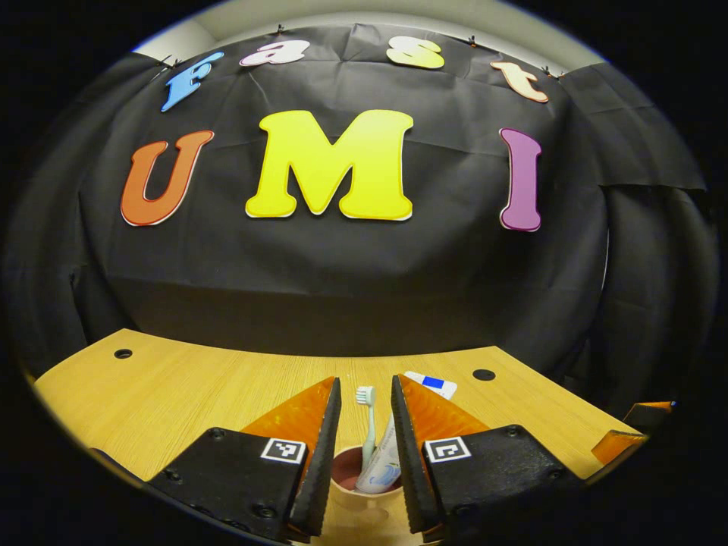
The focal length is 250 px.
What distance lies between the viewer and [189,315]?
0.45 m

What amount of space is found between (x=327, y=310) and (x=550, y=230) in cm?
64.1

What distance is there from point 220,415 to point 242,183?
499 millimetres

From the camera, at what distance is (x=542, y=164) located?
0.48 meters

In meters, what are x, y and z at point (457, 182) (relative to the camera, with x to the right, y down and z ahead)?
(0.206, -0.229, 0.475)

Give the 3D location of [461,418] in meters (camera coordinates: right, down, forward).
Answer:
(0.044, 0.075, 0.085)

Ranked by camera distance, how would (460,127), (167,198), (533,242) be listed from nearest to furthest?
(167,198) < (460,127) < (533,242)

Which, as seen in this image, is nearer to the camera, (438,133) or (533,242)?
(438,133)

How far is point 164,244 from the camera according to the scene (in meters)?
0.42

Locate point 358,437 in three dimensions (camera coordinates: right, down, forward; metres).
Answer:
(-0.009, 0.260, 0.264)

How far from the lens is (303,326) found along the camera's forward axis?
0.49 m

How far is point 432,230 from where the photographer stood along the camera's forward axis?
0.49m

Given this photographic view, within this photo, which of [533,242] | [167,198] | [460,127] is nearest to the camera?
[167,198]

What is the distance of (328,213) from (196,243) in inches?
11.90

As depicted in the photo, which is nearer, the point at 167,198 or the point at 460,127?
the point at 167,198

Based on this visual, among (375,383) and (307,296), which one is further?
(307,296)

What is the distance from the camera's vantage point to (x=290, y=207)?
1.498 feet

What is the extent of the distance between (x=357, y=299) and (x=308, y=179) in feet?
0.98

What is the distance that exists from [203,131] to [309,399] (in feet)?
2.23

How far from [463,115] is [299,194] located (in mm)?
474

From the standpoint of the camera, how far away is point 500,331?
56.8cm

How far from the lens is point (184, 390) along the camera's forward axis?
0.961 feet

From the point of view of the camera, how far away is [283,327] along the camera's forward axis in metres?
0.49
